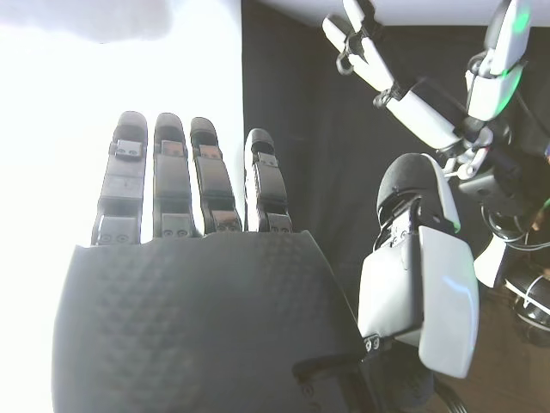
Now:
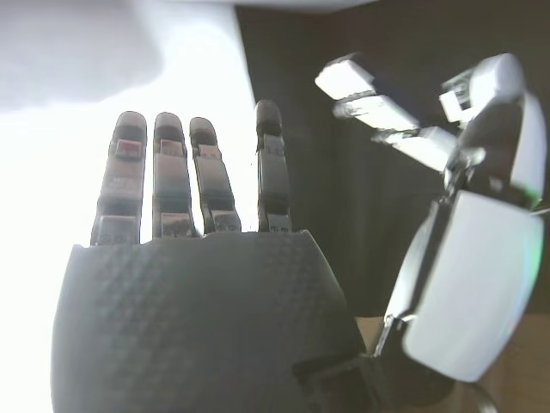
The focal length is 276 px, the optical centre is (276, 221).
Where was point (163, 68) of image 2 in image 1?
[170, 29]
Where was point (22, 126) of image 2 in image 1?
[19, 39]
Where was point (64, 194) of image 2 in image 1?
[45, 123]
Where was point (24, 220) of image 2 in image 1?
out of view
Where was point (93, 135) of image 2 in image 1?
[89, 72]
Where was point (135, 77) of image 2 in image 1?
[142, 28]
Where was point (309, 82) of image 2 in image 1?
[294, 85]
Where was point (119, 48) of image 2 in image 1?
out of view
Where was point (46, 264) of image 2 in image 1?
[9, 193]
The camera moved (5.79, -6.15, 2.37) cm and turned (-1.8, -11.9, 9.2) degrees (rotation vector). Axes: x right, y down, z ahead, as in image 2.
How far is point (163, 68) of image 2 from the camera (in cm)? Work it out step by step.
Same point in image 1: (170, 29)
Lens distortion: too large to triangulate
Depth by eye ~ 48.6 cm
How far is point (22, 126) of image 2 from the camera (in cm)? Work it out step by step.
Same point in image 1: (19, 39)
Lens distortion: too large to triangulate
Depth by eye ~ 34.8 cm
